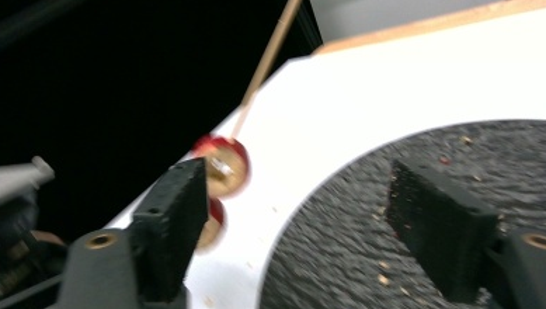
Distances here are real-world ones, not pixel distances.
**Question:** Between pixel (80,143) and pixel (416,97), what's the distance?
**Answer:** 114.6 cm

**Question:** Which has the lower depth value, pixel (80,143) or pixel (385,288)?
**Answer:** pixel (385,288)

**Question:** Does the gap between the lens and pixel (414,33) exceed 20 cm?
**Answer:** yep

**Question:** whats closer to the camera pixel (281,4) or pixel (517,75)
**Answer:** pixel (517,75)

